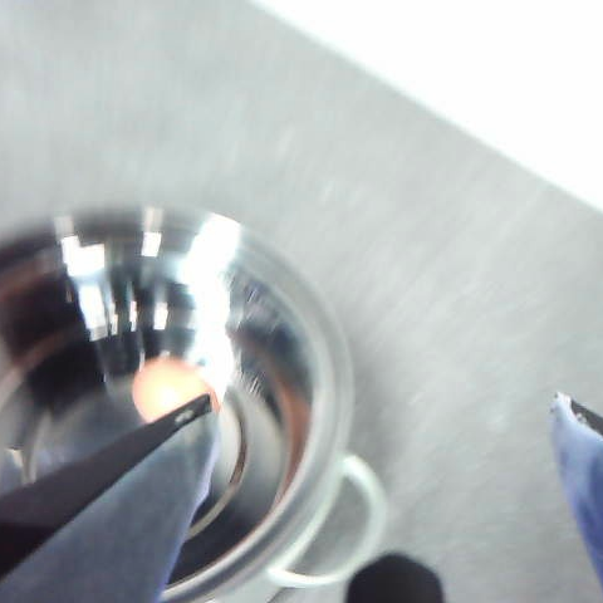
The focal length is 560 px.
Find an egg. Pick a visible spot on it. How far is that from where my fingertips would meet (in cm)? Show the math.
Where the fingertips would meet: pixel (385, 408), depth ≈ 13.4 cm
Egg: pixel (162, 387), depth ≈ 38.3 cm
Ahead = object depth - fingertip depth = 38.3 - 13.4 = 24.9 cm
Right of the fingertips ≈ -15.0 cm
Down from the fingertips ≈ 3.4 cm
Total distance = √(ahead² + right² + down²) = √(24.9² + (-15.0)² + 3.4²) = 29.3 cm
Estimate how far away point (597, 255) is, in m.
0.63
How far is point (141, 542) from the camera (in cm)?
8.6
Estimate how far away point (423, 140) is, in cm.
66.8
